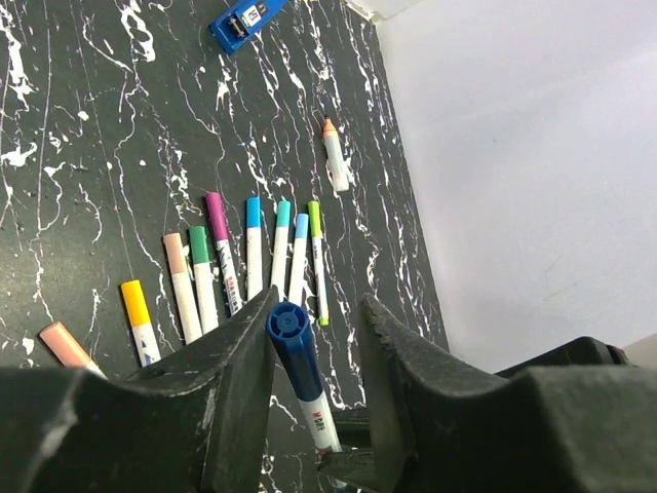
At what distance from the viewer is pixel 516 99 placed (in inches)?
27.21

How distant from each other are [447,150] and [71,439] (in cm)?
79.9

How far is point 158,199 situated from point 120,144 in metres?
0.047

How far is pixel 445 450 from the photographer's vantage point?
0.055 meters

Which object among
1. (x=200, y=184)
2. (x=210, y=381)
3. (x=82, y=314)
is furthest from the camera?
(x=200, y=184)

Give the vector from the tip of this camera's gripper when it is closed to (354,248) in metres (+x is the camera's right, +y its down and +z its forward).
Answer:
(0.047, -0.020, 0.395)

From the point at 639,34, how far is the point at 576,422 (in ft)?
2.626

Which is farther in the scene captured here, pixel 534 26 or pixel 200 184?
pixel 534 26

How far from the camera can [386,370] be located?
3.39 inches

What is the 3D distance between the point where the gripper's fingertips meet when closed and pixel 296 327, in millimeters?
32

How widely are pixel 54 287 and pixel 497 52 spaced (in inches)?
29.63

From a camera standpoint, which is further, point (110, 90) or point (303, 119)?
point (303, 119)

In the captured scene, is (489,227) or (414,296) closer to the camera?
(414,296)

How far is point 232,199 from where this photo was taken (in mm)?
373

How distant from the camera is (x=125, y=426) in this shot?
44 mm

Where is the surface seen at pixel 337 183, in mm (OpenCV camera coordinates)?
(21, -86, 528)

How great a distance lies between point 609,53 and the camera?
618 mm

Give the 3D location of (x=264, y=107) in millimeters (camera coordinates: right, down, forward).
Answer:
(-62, -154, 437)

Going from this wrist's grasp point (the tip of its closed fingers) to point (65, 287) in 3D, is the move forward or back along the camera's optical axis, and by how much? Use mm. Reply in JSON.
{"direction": "forward", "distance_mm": 94}

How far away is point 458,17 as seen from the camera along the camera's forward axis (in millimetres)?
728

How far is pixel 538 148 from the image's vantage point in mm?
682

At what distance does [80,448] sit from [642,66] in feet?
2.660

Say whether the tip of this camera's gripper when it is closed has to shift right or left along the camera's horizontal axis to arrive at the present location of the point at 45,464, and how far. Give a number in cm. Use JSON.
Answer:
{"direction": "left", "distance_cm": 2.0}

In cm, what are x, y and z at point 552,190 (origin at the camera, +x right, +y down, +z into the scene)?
(39.3, -9.9, 67.8)

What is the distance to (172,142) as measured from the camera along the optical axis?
0.330 meters

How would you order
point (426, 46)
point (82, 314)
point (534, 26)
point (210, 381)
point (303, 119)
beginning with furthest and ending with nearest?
point (426, 46), point (534, 26), point (303, 119), point (82, 314), point (210, 381)

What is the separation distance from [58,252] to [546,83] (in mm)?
738
